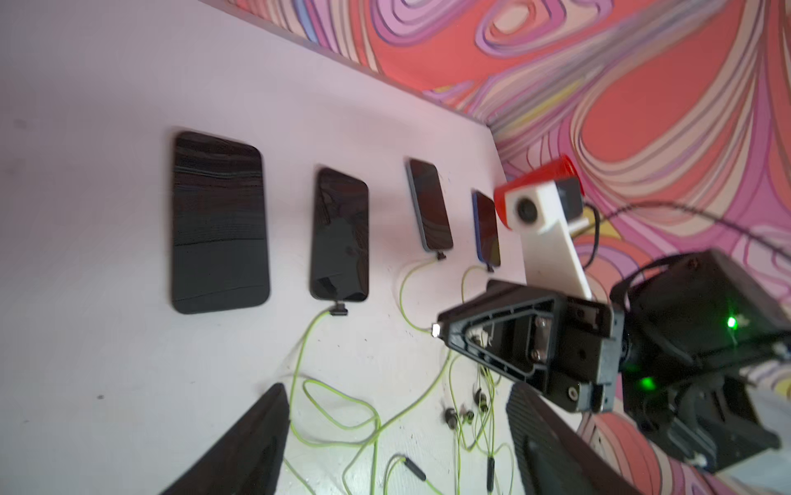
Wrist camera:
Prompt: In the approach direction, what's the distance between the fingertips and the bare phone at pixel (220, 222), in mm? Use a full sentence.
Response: For the fingertips to be even with the bare phone at pixel (220, 222), the arm must advance 160 mm.

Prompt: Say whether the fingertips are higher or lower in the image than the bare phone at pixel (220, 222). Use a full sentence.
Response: In the image, the fingertips appear lower than the bare phone at pixel (220, 222).

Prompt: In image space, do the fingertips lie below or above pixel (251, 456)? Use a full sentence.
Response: In the 2D image, the fingertips are above pixel (251, 456).

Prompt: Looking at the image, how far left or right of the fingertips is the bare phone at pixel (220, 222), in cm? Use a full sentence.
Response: To be in line with the bare phone at pixel (220, 222), the fingertips should slide 15.3 cm left.

